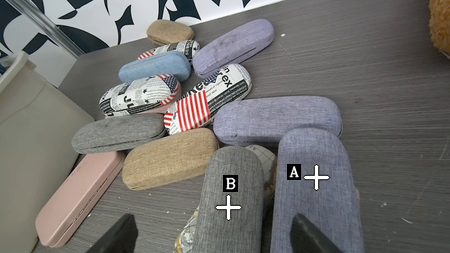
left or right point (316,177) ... Right
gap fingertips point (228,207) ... 8 cm
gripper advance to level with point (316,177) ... 6 cm
